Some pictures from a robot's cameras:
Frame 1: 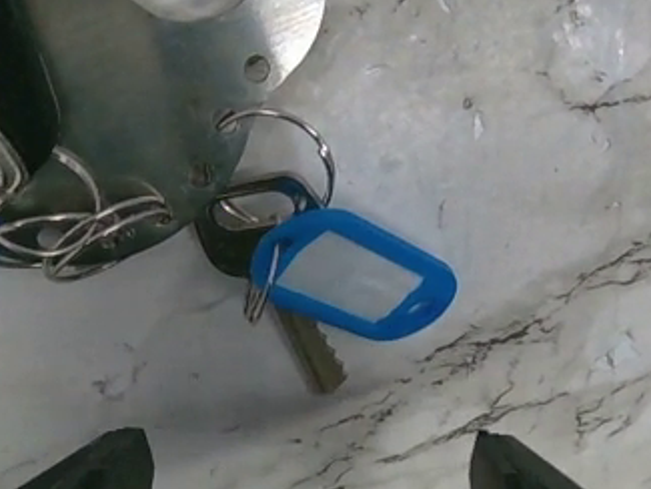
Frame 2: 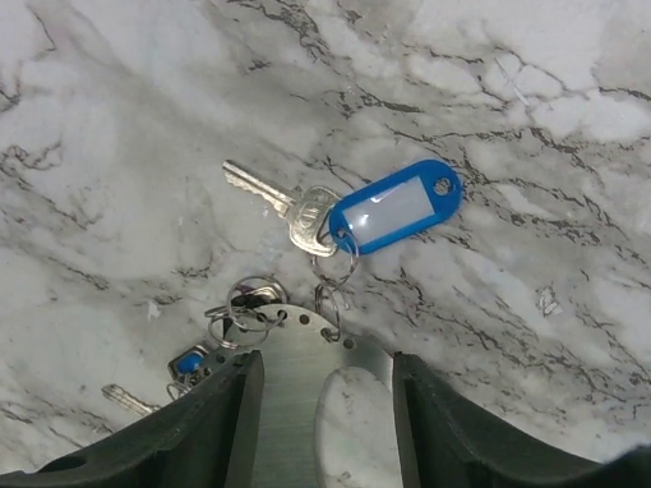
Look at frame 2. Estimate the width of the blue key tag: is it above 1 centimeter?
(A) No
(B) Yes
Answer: (B) Yes
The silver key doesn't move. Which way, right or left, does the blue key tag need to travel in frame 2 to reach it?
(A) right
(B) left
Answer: (B) left
